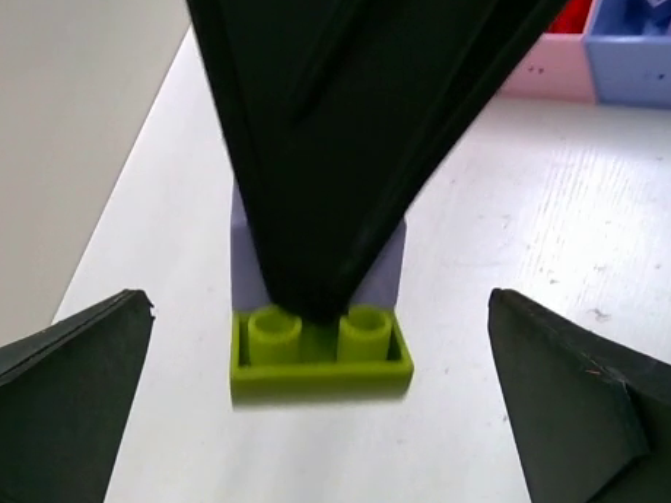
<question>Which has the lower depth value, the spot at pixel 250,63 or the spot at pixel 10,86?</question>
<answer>the spot at pixel 250,63</answer>
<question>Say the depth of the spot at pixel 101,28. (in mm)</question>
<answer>577 mm</answer>
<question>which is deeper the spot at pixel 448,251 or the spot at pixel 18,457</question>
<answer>the spot at pixel 448,251</answer>
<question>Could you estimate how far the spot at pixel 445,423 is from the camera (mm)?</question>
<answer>379 mm</answer>
